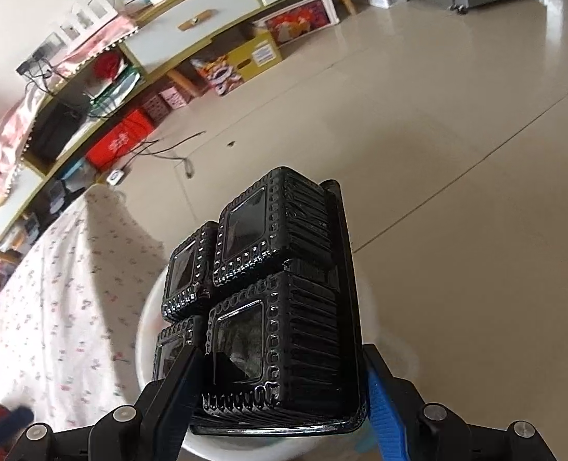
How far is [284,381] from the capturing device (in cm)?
8.6

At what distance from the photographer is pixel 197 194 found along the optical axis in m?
0.815

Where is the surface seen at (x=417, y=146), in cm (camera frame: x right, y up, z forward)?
(28.7, 18.8, 64.1)

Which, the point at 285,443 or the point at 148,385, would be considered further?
the point at 285,443

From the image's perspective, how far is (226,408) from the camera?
97mm

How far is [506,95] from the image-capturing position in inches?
24.95

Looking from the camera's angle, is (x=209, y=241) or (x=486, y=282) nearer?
(x=209, y=241)

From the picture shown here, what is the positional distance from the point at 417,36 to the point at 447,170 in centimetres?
65.8

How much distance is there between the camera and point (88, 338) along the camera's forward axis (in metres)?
0.258

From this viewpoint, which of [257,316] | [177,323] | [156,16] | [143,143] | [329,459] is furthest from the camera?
[143,143]

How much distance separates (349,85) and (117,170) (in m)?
0.855

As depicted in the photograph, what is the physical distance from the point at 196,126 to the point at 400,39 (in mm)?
770

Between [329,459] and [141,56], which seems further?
[141,56]

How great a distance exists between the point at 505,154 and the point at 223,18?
970 mm

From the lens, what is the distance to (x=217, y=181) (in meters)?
0.810

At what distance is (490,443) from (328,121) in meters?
0.803

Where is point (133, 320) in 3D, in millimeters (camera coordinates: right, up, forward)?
(-153, -88, 290)

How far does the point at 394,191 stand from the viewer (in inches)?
23.61

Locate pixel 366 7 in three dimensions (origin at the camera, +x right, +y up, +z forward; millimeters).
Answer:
(367, 1022, 1160)

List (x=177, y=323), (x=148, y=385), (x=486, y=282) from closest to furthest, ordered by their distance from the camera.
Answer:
(x=148, y=385) → (x=177, y=323) → (x=486, y=282)

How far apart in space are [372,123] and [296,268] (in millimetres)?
701

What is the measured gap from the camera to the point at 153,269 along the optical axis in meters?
0.439

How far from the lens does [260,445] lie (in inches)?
6.53
